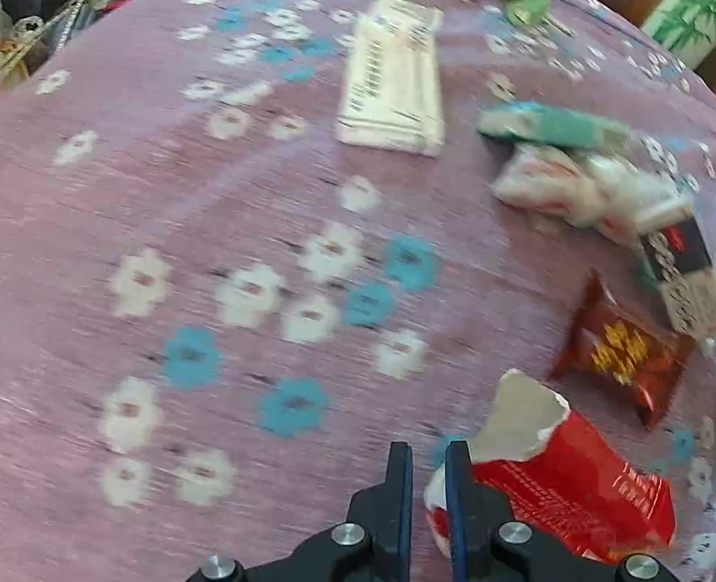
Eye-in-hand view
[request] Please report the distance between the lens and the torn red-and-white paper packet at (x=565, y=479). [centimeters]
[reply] About 9.7 centimeters
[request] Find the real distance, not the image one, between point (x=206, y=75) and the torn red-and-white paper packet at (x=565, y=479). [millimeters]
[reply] About 261 millimeters
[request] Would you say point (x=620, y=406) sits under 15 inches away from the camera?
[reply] Yep
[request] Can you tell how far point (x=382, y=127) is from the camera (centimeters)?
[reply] About 19.3 centimeters
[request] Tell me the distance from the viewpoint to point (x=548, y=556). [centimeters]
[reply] About 5.9 centimeters
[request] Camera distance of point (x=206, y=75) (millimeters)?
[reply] About 211 millimeters
